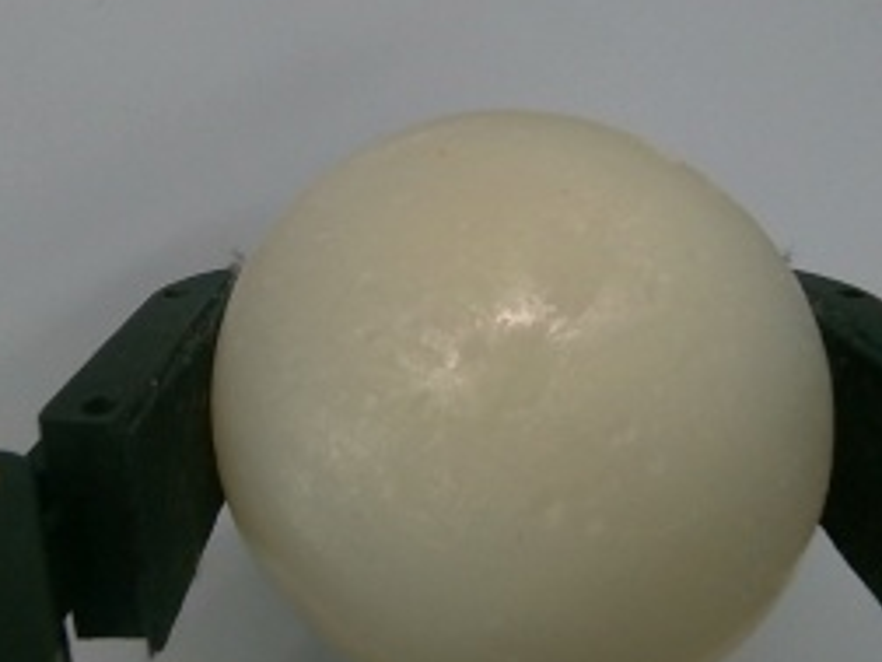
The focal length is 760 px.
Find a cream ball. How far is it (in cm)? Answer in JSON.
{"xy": [526, 387], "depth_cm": 6.7}
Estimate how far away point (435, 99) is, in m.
0.185
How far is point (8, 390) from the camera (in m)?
0.147
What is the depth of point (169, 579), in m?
0.073
